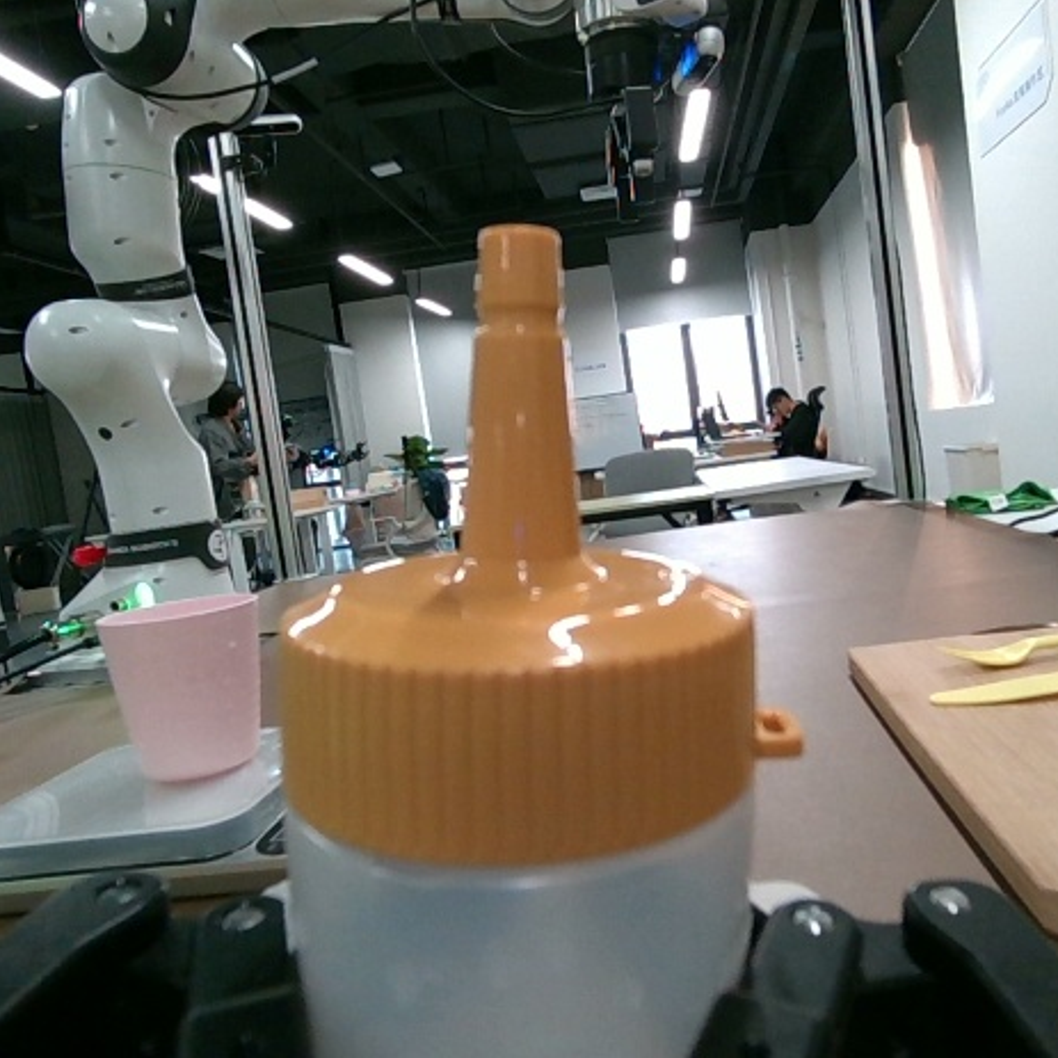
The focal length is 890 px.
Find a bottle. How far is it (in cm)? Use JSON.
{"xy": [517, 714], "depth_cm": 7.8}
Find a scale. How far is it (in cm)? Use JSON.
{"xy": [209, 835], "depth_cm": 38.2}
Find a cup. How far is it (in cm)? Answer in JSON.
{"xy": [183, 659], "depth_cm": 42.2}
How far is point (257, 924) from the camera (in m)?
0.109
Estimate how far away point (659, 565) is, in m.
0.103
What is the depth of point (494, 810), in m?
0.079
